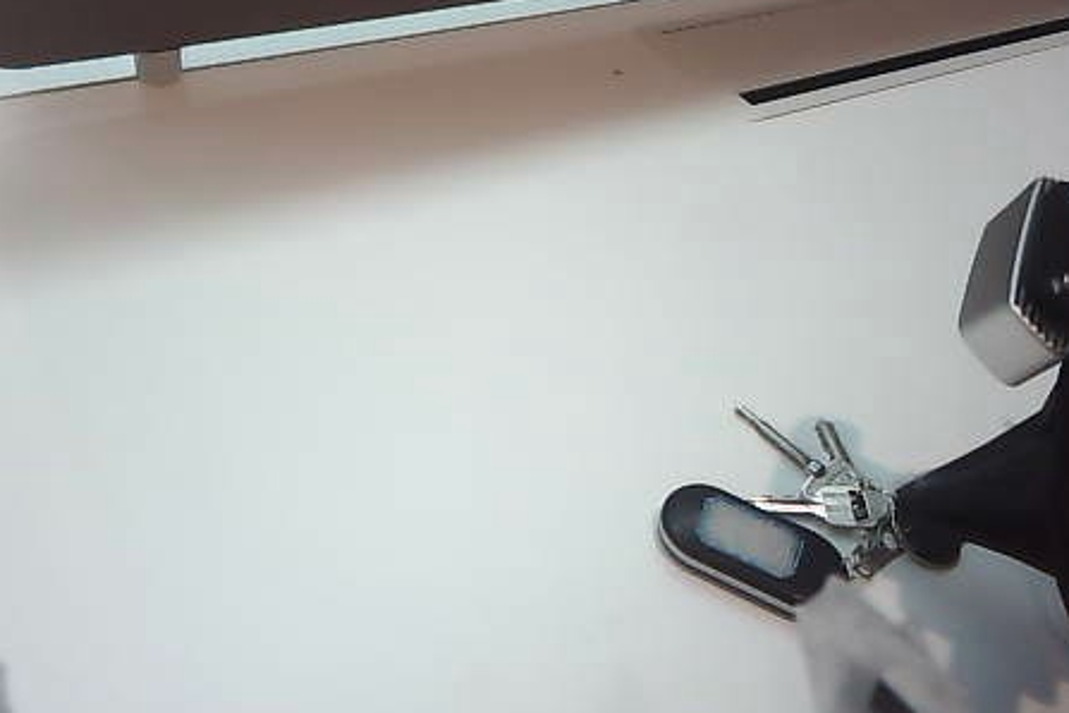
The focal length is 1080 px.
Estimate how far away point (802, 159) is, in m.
0.626
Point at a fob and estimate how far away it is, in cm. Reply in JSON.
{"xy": [759, 553], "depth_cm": 39.0}
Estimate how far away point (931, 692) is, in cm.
37.3
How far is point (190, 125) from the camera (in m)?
0.560
